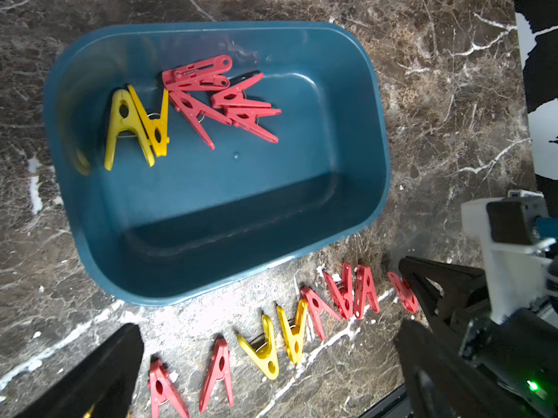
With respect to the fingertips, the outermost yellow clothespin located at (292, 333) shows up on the right side of the frame.
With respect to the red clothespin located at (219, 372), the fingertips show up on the right side of the frame.
